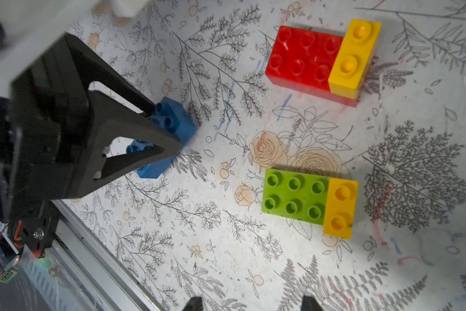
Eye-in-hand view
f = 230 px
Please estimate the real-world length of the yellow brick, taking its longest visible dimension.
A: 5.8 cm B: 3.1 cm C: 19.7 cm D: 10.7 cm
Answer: B
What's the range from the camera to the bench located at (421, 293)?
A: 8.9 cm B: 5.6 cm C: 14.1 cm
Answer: C
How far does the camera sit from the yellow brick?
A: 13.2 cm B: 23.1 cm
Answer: A
